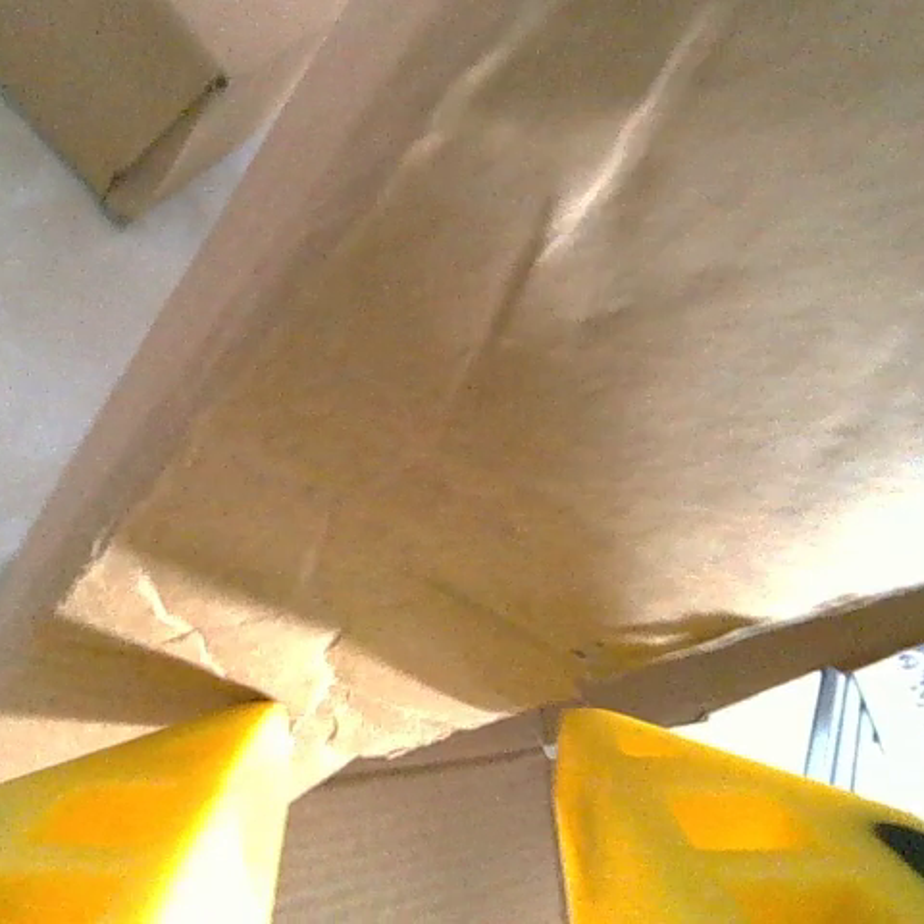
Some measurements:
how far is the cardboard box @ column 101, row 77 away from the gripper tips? 15.3 cm.
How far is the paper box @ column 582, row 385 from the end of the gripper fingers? 5.5 cm.
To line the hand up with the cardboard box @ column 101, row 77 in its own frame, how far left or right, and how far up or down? Left 6.9 cm; up 7.7 cm.
